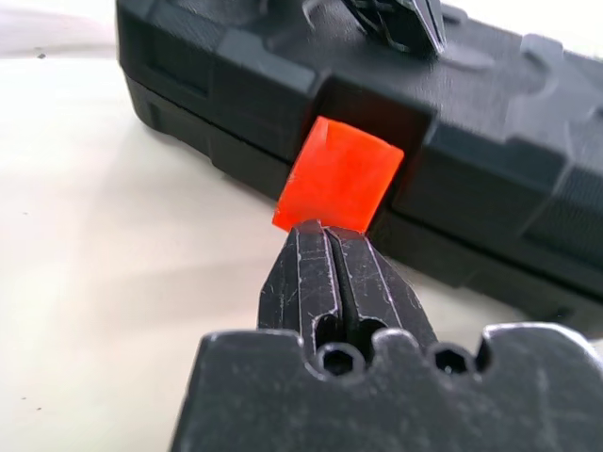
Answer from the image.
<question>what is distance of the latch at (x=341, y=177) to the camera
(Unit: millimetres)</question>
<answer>roughly 100 millimetres</answer>
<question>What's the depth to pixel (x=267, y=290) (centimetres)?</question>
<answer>roughly 6.9 centimetres</answer>
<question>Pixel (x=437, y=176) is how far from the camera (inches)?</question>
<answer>roughly 4.5 inches</answer>
